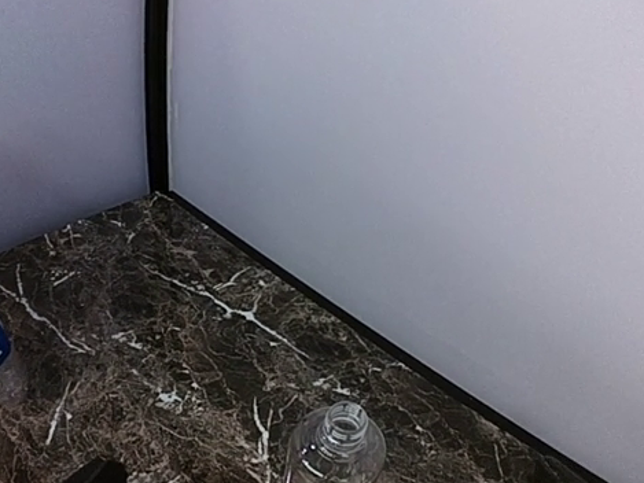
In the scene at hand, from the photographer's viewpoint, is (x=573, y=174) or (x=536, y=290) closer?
(x=573, y=174)

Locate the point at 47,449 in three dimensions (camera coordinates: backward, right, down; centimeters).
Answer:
(-38.6, -27.7, 20.8)

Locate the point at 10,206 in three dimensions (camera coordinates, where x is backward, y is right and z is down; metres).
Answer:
(-0.653, -0.509, -0.060)

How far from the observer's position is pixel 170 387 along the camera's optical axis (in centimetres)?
48.1

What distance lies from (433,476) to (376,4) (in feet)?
1.613

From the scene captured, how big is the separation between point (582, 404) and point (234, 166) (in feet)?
1.897

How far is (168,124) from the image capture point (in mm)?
800

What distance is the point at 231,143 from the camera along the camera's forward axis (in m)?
0.695

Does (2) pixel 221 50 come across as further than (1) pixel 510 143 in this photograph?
Yes

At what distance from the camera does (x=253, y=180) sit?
688mm

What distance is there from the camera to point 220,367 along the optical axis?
0.517 m

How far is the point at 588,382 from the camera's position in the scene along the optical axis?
429mm

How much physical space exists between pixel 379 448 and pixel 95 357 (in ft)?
1.192

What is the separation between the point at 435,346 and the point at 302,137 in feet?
1.018

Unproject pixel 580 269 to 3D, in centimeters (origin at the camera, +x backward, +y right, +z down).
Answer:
(-40.3, 24.6, 2.6)

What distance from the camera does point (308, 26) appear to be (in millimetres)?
519

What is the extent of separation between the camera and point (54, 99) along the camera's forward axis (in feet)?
2.101

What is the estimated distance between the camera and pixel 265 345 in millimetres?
555

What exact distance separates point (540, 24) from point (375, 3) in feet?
0.582

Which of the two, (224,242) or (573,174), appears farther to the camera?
(224,242)

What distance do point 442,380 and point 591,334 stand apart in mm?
206

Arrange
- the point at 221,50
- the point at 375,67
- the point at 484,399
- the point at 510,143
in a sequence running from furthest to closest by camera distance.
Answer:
the point at 221,50 → the point at 484,399 → the point at 375,67 → the point at 510,143

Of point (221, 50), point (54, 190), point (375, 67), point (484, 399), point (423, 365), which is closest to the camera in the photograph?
point (375, 67)
